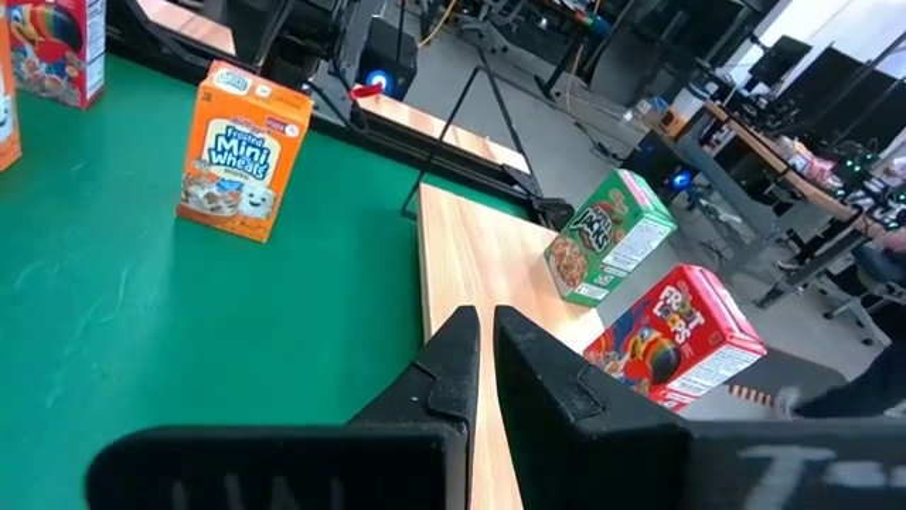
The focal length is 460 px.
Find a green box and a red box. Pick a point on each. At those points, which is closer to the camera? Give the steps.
Green box: pixel (620, 224), depth ~ 41.6 cm
Red box: pixel (681, 342), depth ~ 33.0 cm
Comparison: 33.0 < 41.6
Closer to the camera: red box
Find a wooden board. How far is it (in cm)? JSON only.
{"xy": [483, 247], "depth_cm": 46.7}
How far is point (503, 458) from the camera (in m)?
0.298
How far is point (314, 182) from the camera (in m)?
0.482
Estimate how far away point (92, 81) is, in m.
0.400
